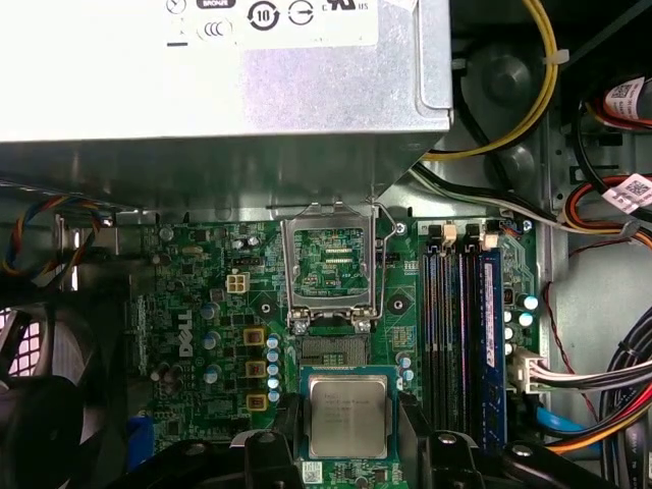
what's the real distance the black round fan at (41, 409) to the white label at (275, 37)
Round it.
13 centimetres or so.
nearer the camera? the white label at (275, 37) or the cpu at (348, 416)
The white label is nearer.
Q: distance between point (544, 242) and point (421, 396)? Round it.
It's about 12 centimetres.
I want to know how far the black round fan at (41, 409) is from the camera. Round it.
Estimated at 13 centimetres.
Find the distance between the green motherboard at (205, 307) and the camera. Round it.
I'd estimate 23 centimetres.
I need to know: is point (97, 191) nearer the camera than point (421, 396) is?
Yep.
What's the camera's distance to point (429, 369)? Round it.
Close to 23 centimetres.
